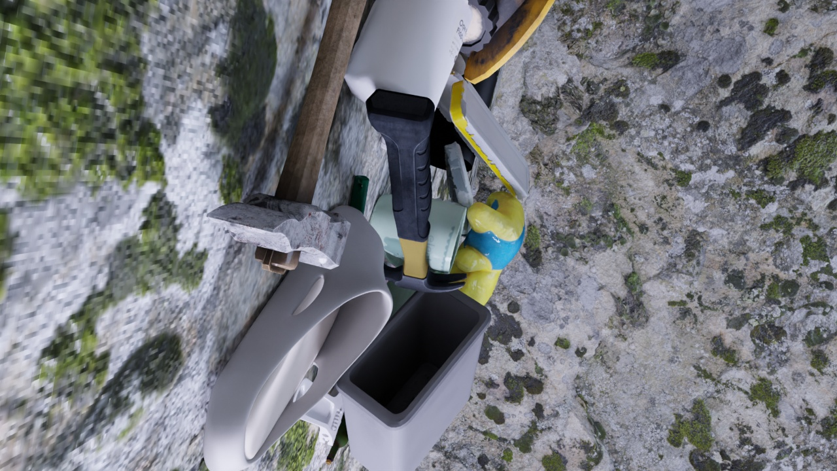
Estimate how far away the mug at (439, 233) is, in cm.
72.5
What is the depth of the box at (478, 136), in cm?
79.0
